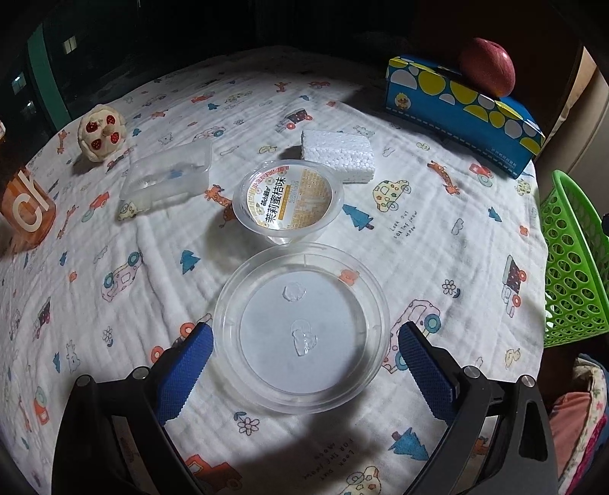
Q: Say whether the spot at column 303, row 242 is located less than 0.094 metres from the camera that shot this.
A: no
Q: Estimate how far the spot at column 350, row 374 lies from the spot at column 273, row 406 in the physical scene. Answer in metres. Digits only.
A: 0.048
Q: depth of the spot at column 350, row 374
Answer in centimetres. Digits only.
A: 12.1
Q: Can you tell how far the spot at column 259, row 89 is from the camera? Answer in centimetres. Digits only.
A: 30.5
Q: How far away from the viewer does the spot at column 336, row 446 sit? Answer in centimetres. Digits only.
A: 9.9
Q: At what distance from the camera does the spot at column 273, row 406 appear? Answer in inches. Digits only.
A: 4.4
